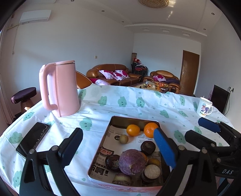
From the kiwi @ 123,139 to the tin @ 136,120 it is 71 mm.
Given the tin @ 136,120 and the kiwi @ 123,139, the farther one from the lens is the tin.
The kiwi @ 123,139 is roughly 25 mm across.
